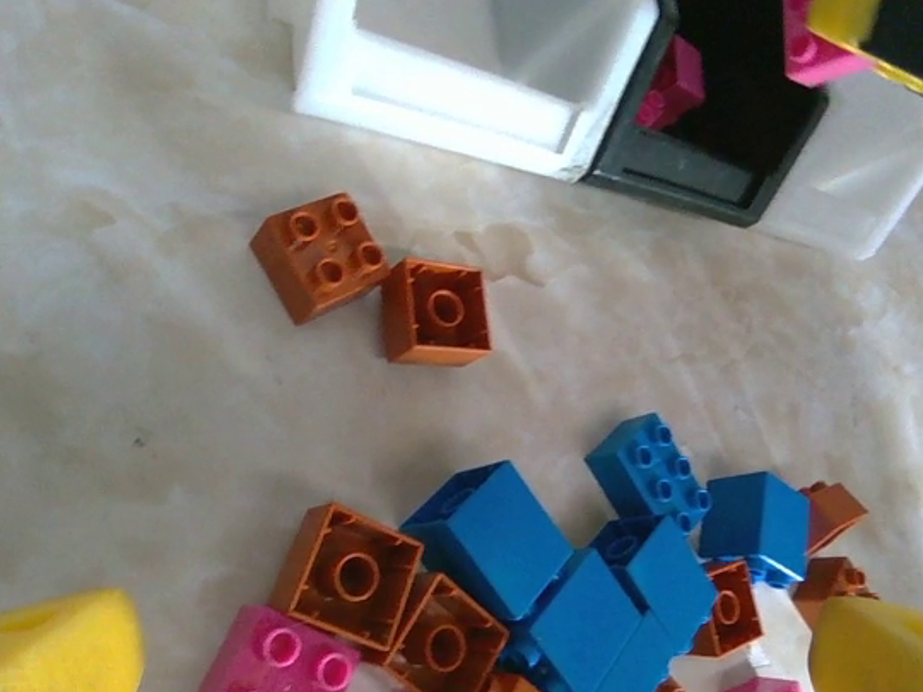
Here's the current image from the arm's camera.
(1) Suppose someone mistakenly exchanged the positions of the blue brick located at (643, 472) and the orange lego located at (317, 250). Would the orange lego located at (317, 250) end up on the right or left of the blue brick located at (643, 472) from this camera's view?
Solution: right
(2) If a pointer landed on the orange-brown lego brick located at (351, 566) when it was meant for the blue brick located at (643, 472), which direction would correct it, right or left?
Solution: right
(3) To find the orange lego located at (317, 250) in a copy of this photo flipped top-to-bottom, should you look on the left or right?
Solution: left
